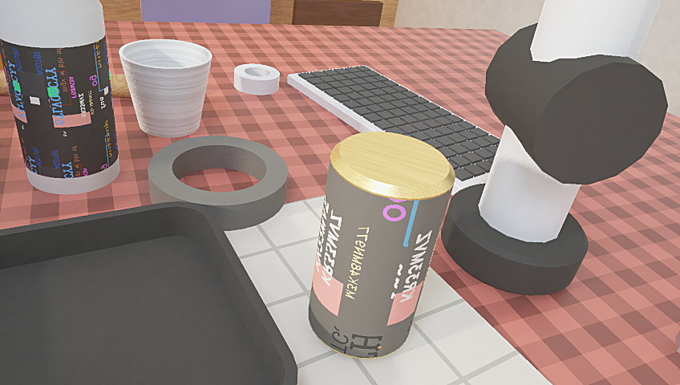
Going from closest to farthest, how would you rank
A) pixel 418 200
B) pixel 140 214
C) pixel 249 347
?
1. pixel 418 200
2. pixel 249 347
3. pixel 140 214

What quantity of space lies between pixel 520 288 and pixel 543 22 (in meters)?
0.182

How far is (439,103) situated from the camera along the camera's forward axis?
68.1 cm

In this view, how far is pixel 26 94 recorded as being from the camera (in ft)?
1.180

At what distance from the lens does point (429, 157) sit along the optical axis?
27.1 cm

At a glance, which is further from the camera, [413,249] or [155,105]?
[155,105]

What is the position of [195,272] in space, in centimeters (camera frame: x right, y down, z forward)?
(-9.7, 5.4, 34.4)

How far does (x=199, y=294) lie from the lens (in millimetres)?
327

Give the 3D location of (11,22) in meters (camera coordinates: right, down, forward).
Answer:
(-0.214, -0.111, 0.333)

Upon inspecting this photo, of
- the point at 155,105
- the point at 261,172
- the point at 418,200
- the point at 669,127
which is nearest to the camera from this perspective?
the point at 418,200

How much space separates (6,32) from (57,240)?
0.467ft

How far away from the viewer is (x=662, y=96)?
30.4 cm

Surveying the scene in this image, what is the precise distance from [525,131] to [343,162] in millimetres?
136

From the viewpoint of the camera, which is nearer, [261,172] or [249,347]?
[249,347]

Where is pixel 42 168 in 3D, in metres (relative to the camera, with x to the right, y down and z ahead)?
(-0.228, -0.019, 0.391)

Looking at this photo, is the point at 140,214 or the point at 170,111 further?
the point at 170,111

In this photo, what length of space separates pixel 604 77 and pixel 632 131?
4.6 cm

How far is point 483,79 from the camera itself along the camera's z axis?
2.615 ft

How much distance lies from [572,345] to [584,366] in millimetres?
17

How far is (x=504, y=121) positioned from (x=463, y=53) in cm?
58.3

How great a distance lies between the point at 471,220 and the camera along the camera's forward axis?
389mm

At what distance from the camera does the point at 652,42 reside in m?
2.265

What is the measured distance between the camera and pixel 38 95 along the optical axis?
359 mm
